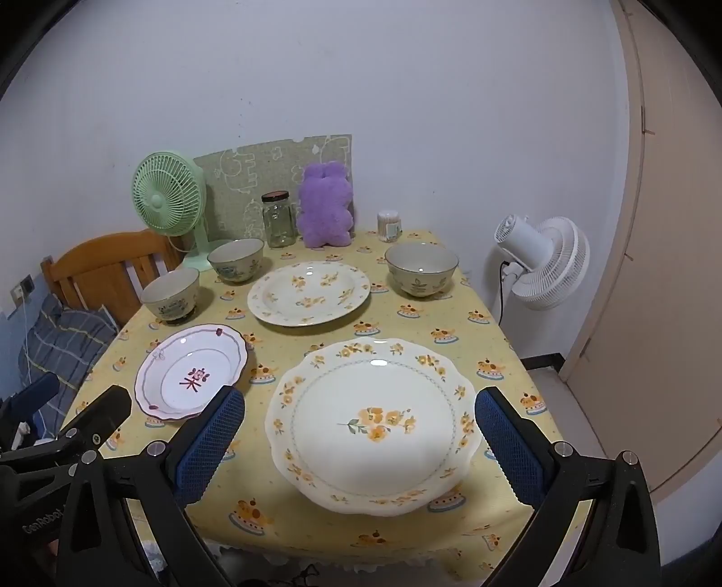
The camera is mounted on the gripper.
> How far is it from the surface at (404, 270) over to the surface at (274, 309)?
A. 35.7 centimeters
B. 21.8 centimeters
B. 21.8 centimeters
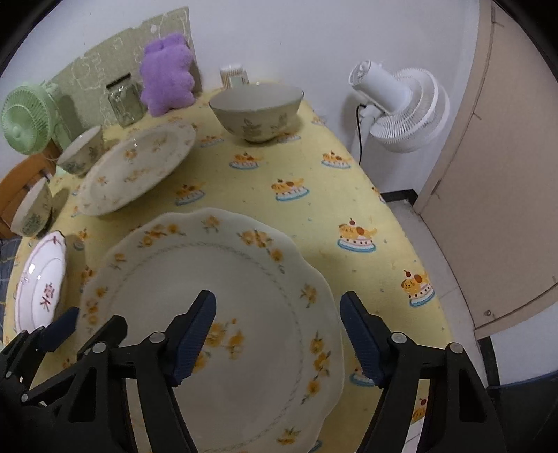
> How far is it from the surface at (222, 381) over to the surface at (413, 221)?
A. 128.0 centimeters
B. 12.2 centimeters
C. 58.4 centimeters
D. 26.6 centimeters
A. 128.0 centimeters
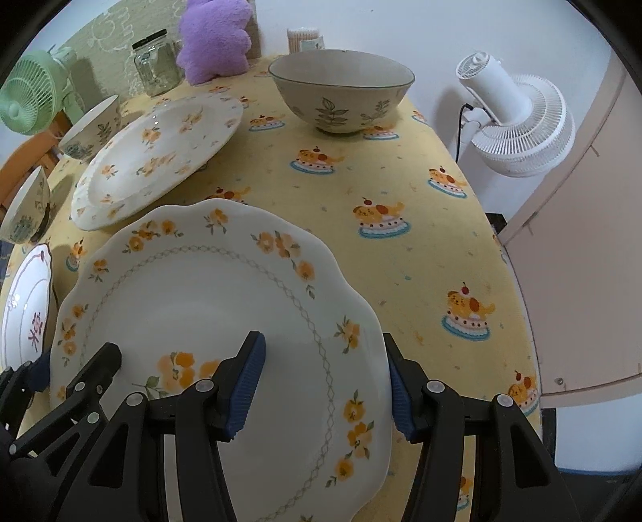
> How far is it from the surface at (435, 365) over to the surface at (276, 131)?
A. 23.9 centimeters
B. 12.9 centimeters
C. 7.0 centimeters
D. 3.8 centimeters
A. 23.9 centimeters
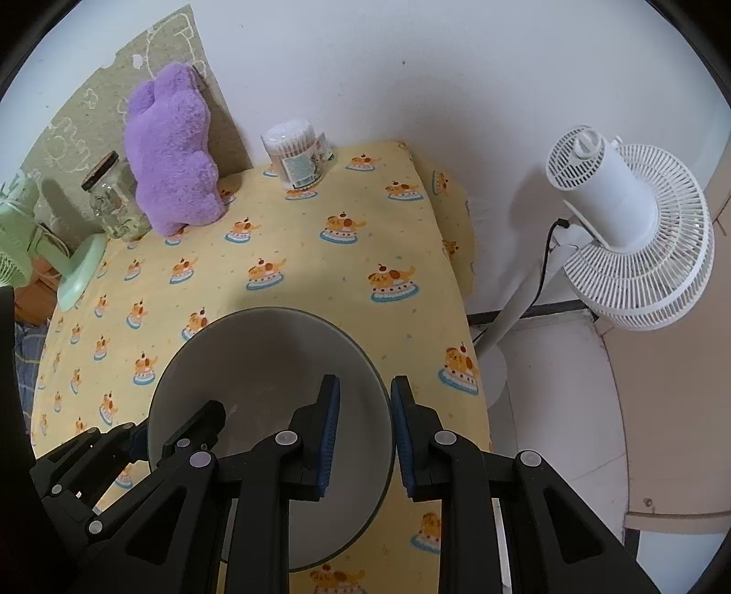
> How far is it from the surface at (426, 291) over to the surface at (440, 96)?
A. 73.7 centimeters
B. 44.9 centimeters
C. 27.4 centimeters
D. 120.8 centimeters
C. 27.4 centimeters
